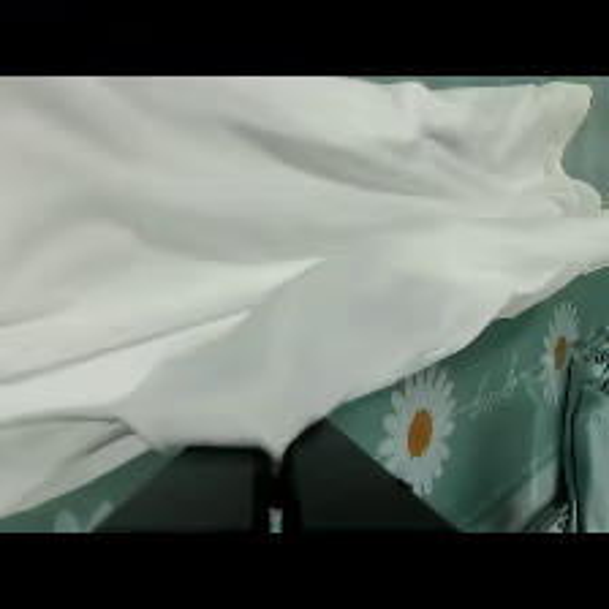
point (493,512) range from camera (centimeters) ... 67.5
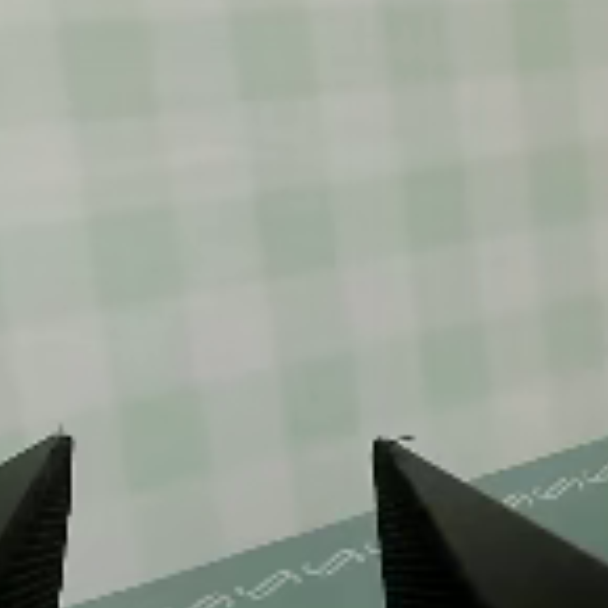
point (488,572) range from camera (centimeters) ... 8.4
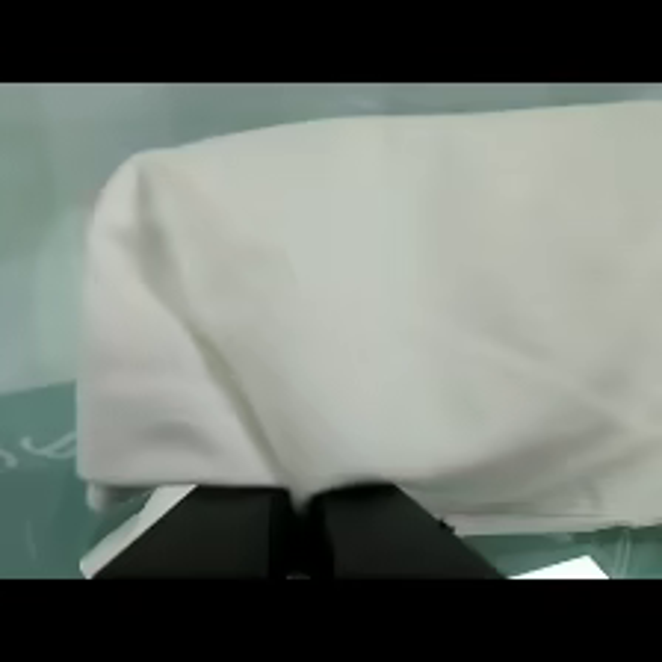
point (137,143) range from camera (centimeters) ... 23.4
